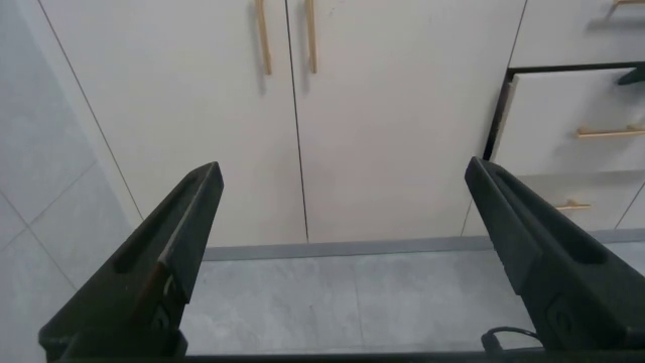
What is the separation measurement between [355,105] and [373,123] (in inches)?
2.22

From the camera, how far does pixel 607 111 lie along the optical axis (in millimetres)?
685

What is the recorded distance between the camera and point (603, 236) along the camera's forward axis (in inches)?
36.93

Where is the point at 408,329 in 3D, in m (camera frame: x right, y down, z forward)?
(0.206, 0.342, 0.770)

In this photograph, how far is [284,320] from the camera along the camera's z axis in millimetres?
811

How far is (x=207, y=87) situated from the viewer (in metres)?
0.62

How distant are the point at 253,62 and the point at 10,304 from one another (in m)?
0.55

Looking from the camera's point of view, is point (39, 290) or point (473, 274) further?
point (473, 274)

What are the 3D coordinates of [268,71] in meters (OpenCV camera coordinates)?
(-0.096, -0.206, 0.588)

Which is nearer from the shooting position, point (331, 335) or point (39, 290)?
point (39, 290)

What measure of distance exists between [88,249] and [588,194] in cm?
118.2

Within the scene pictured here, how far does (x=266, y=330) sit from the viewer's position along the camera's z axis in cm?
79.1

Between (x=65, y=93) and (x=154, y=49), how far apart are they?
0.21 metres

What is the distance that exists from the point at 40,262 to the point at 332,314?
60.5 centimetres

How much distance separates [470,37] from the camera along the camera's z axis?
1.899 feet

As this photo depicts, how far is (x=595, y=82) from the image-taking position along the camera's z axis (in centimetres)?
64.2

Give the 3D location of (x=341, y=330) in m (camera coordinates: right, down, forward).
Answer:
(0.046, 0.347, 0.779)

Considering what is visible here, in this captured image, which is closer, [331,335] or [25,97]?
[25,97]

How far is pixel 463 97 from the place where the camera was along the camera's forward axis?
0.65m

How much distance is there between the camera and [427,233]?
0.87 m

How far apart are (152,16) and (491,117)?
0.67 metres
